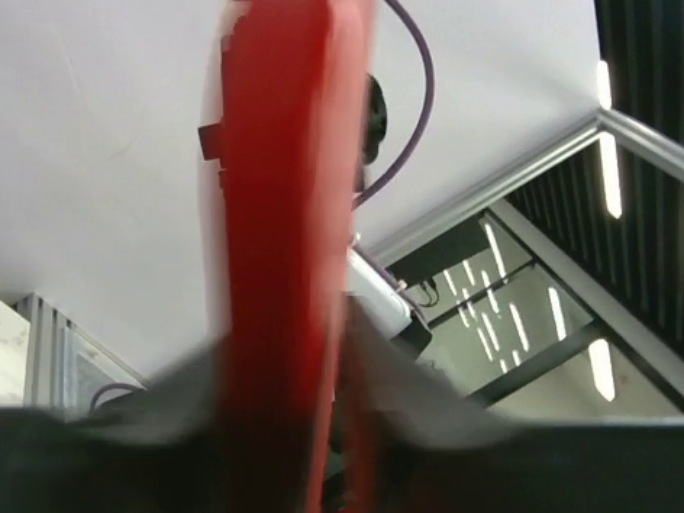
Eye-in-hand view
> How far does the surface at (662, 355) lie from the point of view of this shot? Tell me briefly.
Roughly 3.66 m.
> Next: the surface at (534, 402) or the surface at (276, 264), which is closer to the camera? Tell me briefly.
Looks like the surface at (276, 264).
> How far into the scene is the surface at (229, 416), counting from the camera? Tell me briefly.
Close to 0.08 m.
> How far is the surface at (573, 349) from me, looking through this camera? Tell me briefly.
The surface at (573, 349) sits about 4.04 m away.
> What's the camera's distance to the surface at (526, 384)? Tell me briefly.
4.09 m from the camera.
> Distance of the surface at (662, 355) relative to the surface at (276, 264)? Tell me briefly.
Straight line: 4.16 m.
